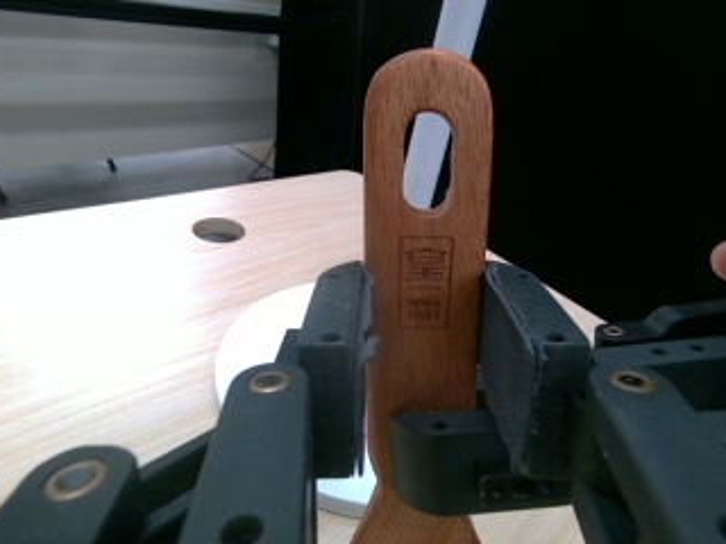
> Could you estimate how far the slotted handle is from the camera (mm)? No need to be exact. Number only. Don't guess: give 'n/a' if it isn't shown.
89
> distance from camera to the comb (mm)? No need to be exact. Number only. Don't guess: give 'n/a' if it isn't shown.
n/a
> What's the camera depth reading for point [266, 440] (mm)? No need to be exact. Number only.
58
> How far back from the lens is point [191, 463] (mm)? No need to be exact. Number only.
68
